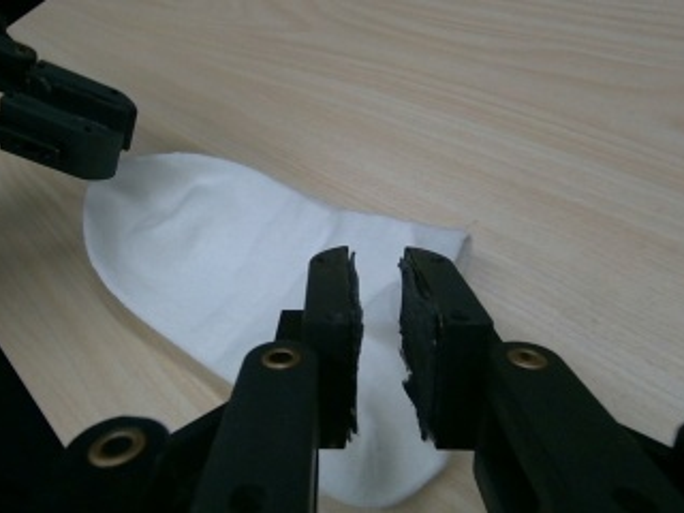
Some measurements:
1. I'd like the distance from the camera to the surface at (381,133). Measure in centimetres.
22.0 cm
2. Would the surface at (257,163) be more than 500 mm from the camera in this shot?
No
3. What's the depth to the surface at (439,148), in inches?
8.1 in
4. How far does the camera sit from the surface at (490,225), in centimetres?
17.9 cm
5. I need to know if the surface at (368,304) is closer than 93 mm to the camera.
No
